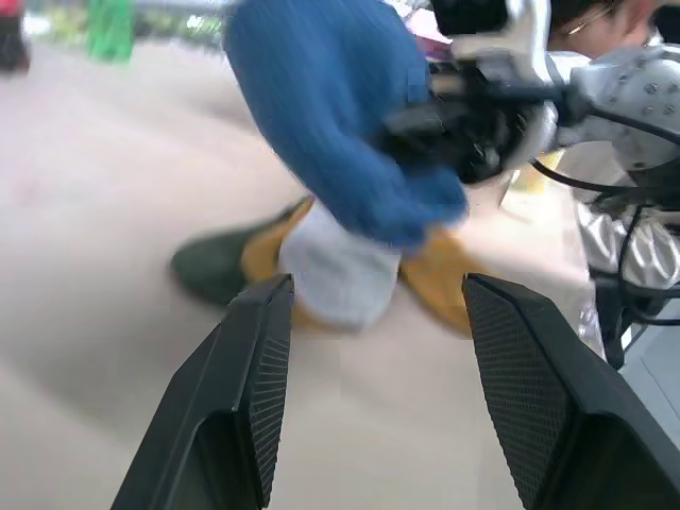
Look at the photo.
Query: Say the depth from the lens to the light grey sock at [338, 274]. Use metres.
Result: 0.253 metres, roughly.
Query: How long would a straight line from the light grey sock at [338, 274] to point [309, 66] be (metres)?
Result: I'd say 0.144 metres.
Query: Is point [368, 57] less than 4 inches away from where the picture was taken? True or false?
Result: false
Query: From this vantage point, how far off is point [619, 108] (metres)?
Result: 0.240 metres.
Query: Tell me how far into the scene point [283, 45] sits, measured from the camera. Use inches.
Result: Looks like 4.9 inches.
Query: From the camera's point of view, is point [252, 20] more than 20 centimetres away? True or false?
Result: false
